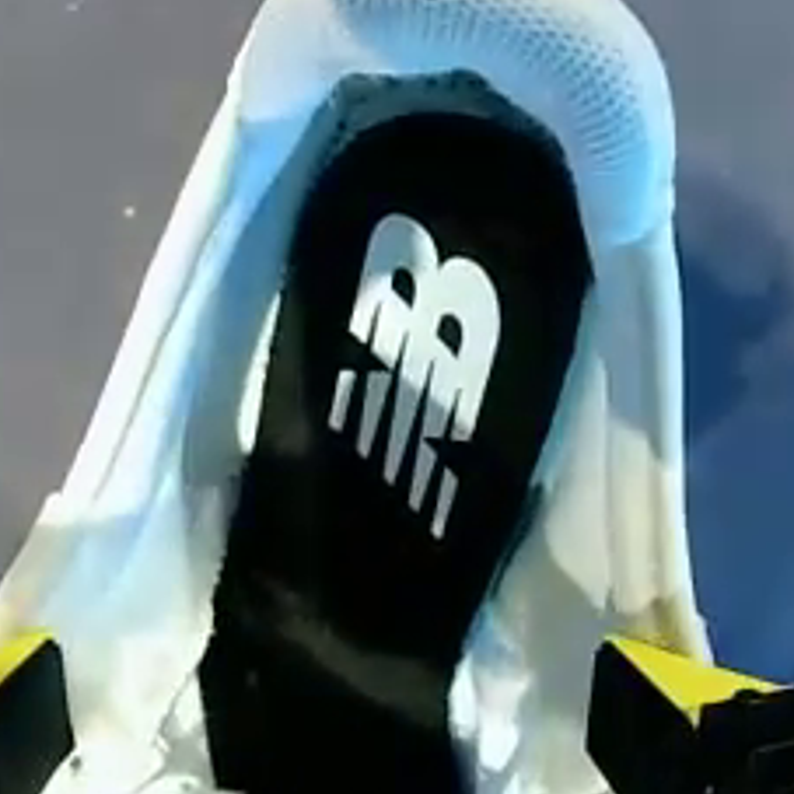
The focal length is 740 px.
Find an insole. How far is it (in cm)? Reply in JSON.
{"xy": [435, 281], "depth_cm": 13.2}
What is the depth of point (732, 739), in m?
0.06
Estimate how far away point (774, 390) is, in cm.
17.4
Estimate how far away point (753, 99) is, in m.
0.16
